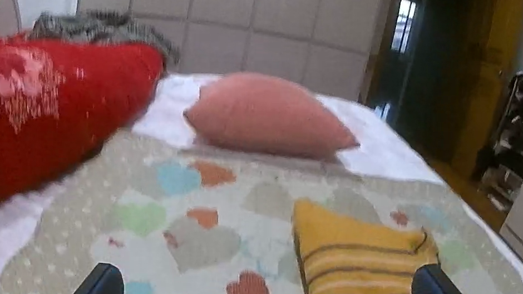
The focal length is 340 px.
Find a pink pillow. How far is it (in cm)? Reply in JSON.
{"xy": [248, 113], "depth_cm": 76.8}
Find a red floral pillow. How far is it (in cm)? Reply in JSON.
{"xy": [4, 110], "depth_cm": 38.6}
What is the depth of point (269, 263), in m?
0.470
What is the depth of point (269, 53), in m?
2.279
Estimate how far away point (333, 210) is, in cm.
64.5
